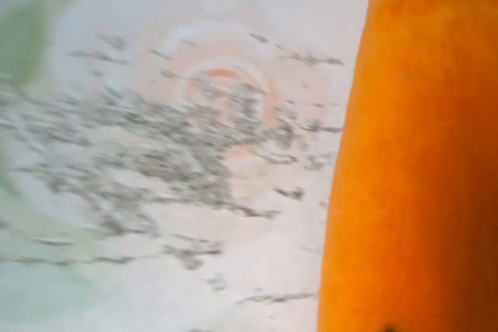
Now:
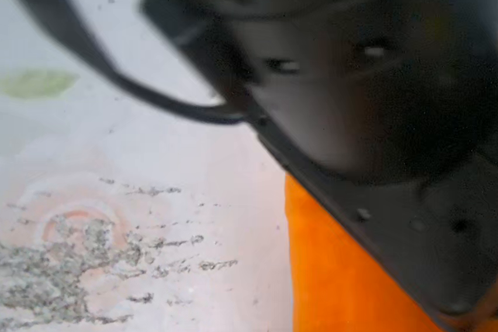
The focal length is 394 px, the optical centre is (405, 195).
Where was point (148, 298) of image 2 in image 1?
[299, 194]
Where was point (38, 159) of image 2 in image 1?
[184, 0]
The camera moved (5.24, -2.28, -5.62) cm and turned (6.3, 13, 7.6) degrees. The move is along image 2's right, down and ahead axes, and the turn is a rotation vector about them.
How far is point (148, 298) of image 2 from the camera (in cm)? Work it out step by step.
Match in image 1: (299, 194)
Lens distortion: small, but non-square pixels can throw off triangulation
Depth ≈ 17.9 cm
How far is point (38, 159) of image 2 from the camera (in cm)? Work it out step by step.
Match in image 1: (184, 0)
Lens distortion: small, but non-square pixels can throw off triangulation
Depth ≈ 18.4 cm
